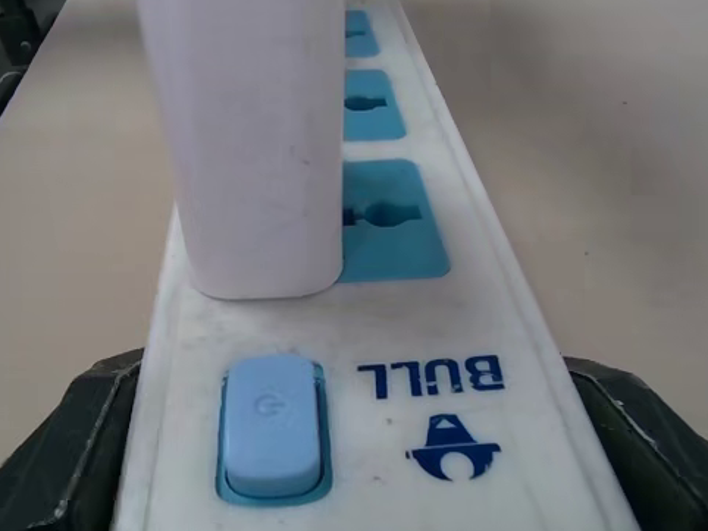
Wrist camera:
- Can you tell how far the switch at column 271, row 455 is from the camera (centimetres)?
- Approximately 6.4 centimetres
